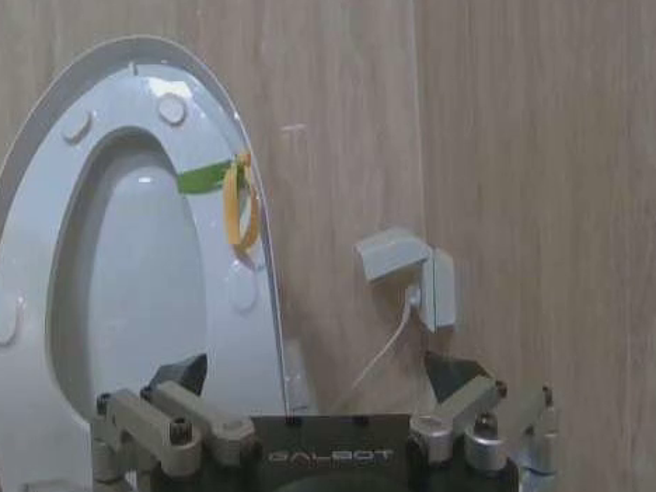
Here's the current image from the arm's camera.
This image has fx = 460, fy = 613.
Input: Where in the image do you see any lid, and how far from the camera (in inches)? If it isn't there, say "missing".
Output: (30, 234), 23.3 in
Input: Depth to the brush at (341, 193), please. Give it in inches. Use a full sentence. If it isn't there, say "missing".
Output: missing
